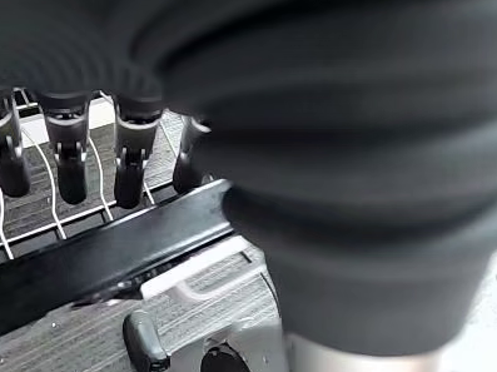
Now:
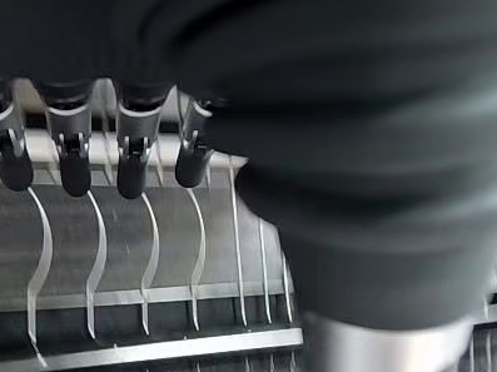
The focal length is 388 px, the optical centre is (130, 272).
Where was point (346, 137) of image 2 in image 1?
on the gripper
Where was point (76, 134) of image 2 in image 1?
on the gripper
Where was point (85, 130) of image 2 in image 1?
on the gripper
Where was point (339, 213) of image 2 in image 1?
on the gripper
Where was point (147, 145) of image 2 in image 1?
on the gripper
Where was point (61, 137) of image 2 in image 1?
on the gripper
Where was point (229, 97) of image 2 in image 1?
on the gripper
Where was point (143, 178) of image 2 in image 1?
moved
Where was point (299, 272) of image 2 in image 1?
on the gripper
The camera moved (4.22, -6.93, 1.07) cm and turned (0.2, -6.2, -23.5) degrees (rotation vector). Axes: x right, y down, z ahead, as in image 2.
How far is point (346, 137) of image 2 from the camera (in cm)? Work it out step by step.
In image 1: it moves with the camera, so can't triangulate
Estimated depth ≈ 5.0 cm
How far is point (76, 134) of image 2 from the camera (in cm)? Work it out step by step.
In image 1: it moves with the camera, so can't triangulate
Estimated depth ≈ 14.6 cm
